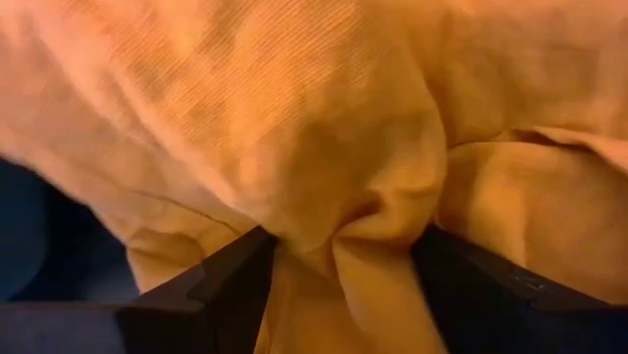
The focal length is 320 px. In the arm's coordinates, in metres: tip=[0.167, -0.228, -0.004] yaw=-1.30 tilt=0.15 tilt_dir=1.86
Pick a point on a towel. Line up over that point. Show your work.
Towel: pixel (342, 236)
Going straight down, the gripper lands at: (346, 235)
Offset right in the image ~ 0.000 m
Offset up in the image ~ 0.009 m
Image right, in the arm's axes = (cos(yaw), sin(yaw)) = (cos(-1.30), sin(-1.30)) = (0.267, -0.964)
Image up, in the arm's axes = (-sin(yaw), cos(yaw)) = (0.964, 0.267)
Move = offset right * image right + offset up * image up = 0.000 * (0.267, -0.964) + 0.009 * (0.964, 0.267) = (0.009, 0.002) m
New position = tip + move = (0.167, -0.228) + (0.009, 0.002) = (0.176, -0.226) m
Length of the move = sqrt(0.009**2 + 0.002**2) = 0.009 m
Lined up already (within 0.02 m)? 0.009 < 0.02, so yes
